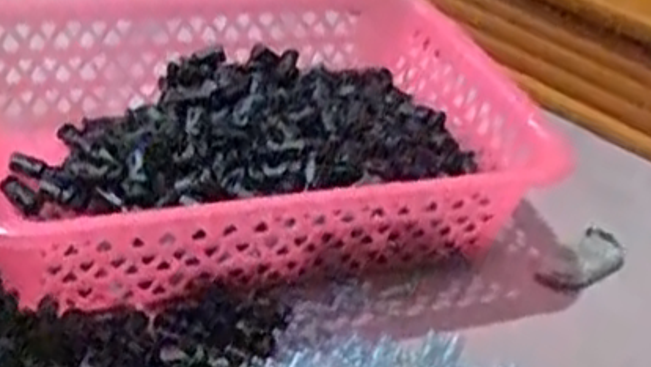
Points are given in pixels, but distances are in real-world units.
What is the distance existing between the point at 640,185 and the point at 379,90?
176 mm

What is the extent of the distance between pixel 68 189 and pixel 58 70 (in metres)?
0.090

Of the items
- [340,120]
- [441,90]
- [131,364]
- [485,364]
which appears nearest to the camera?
[131,364]

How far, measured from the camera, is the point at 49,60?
0.575 meters

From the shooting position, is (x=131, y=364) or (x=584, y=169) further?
(x=584, y=169)

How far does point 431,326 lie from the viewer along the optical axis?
513mm

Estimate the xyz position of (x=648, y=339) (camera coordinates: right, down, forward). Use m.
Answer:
(0.164, 0.080, 0.522)

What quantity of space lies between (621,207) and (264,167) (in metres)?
0.226

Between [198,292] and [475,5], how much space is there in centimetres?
118.2

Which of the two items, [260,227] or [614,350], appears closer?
[260,227]

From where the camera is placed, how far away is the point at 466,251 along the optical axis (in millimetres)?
538

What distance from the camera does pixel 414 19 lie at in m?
0.645

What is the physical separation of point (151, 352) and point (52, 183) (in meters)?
0.131

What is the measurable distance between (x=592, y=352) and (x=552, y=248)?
0.260 feet

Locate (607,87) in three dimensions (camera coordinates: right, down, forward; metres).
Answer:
(0.398, -0.135, 1.466)

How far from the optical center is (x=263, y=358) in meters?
0.461

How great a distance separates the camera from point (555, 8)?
147.8 cm

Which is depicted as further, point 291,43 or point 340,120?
point 291,43

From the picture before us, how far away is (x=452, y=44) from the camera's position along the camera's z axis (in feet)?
2.059

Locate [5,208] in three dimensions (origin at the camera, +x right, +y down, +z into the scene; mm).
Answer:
(-171, 13, 522)

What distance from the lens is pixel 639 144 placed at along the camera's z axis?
145.8 cm

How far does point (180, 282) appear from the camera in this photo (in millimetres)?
469

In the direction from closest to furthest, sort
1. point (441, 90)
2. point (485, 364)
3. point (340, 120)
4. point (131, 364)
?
point (131, 364) < point (485, 364) < point (340, 120) < point (441, 90)
